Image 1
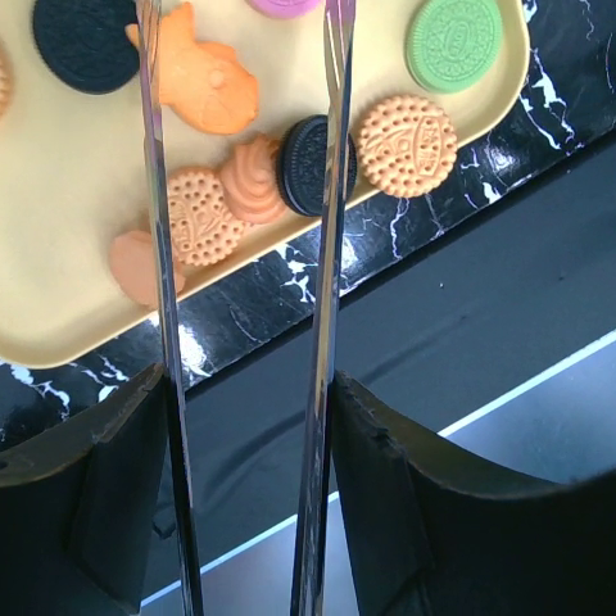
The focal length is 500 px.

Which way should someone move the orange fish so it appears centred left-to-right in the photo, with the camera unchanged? right
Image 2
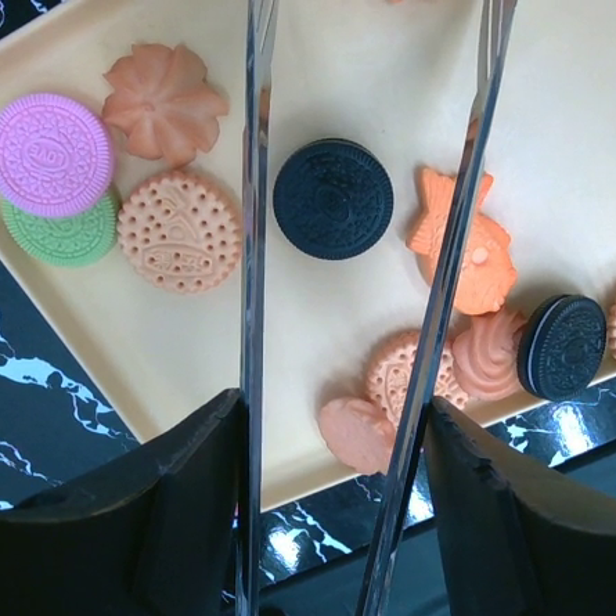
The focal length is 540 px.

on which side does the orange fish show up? right
